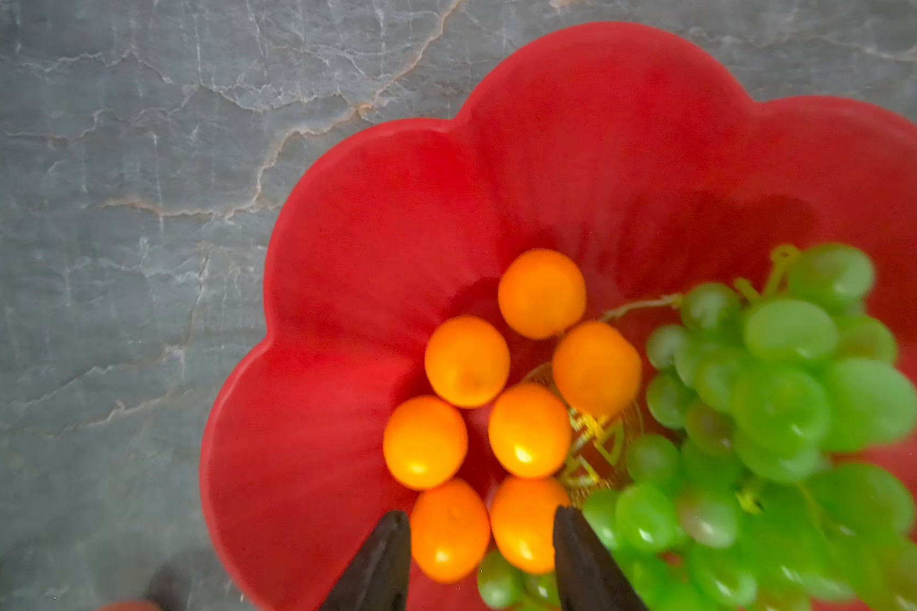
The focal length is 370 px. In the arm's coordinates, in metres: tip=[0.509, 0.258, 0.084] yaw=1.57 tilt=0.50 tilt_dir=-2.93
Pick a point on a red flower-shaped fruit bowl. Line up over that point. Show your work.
Red flower-shaped fruit bowl: pixel (608, 154)
Spot straight below the gripper: (492, 446)
Offset right in the image ≈ 0.042 m
Offset up in the image ≈ 0.104 m
Image right, in the arm's axes = (cos(yaw), sin(yaw)) = (cos(1.57), sin(1.57)) = (0.001, 1.000)
Image up, in the arm's axes = (-sin(yaw), cos(yaw)) = (-1.000, 0.001)
Move = offset right × image right + offset up × image up = 0.042 × (0.001, 1.000) + 0.104 × (-1.000, 0.001) = (-0.104, 0.042) m
Goal = tip + move = (0.509, 0.258) + (-0.104, 0.042) = (0.405, 0.300) m
Distance to move = √((-0.104)² + 0.042²) = 0.112 m
Already lined up (within 0.02 m)? 0.112 ≥ 0.02, so no
